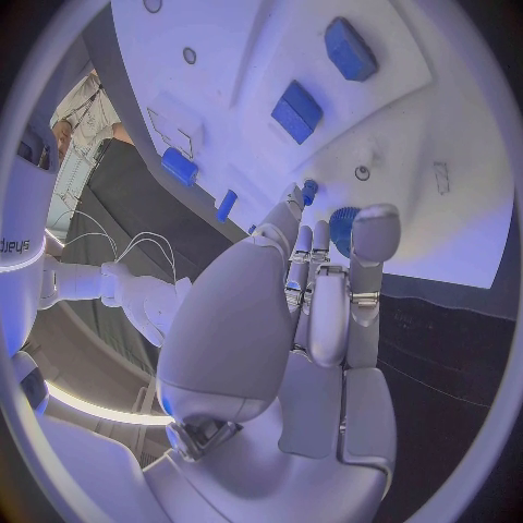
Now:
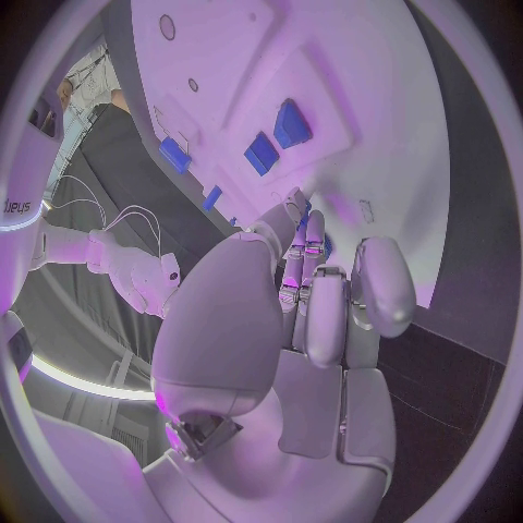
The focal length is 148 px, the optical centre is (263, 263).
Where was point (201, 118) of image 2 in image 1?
[202, 102]
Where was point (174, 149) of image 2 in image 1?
[178, 159]
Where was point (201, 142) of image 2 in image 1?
[206, 139]
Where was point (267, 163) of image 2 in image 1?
[310, 121]
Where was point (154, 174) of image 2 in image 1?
[164, 201]
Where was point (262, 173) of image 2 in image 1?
[300, 141]
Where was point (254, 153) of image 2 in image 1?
[290, 106]
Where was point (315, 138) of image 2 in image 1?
[381, 71]
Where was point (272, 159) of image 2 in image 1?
[315, 117]
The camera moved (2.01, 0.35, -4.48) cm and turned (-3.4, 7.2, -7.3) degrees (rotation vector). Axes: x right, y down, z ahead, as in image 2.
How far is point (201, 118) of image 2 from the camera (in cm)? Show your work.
Same point in image 1: (202, 102)
Lens distortion: too large to triangulate
Estimated depth: about 12.7 cm
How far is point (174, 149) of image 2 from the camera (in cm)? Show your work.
Same point in image 1: (178, 159)
Lens distortion: too large to triangulate
Estimated depth: about 21.1 cm
